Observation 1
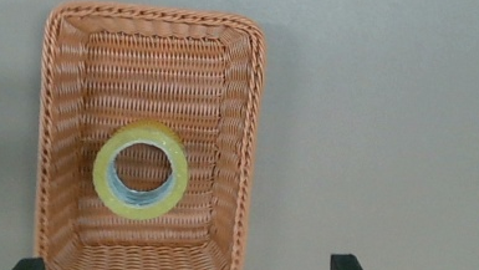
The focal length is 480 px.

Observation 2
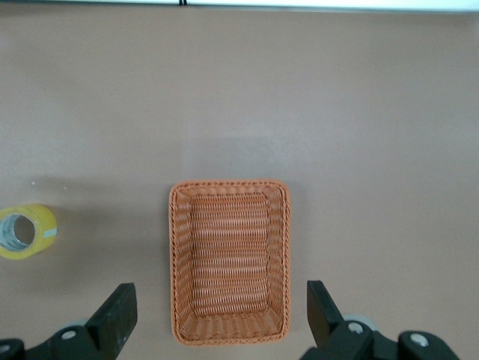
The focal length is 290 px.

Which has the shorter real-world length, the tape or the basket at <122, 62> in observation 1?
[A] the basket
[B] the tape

B

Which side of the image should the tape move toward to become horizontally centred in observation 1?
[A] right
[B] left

A

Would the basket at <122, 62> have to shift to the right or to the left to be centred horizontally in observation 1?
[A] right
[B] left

A

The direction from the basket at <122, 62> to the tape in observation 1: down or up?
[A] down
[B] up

A

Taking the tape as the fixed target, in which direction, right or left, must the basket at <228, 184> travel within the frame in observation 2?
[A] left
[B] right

A

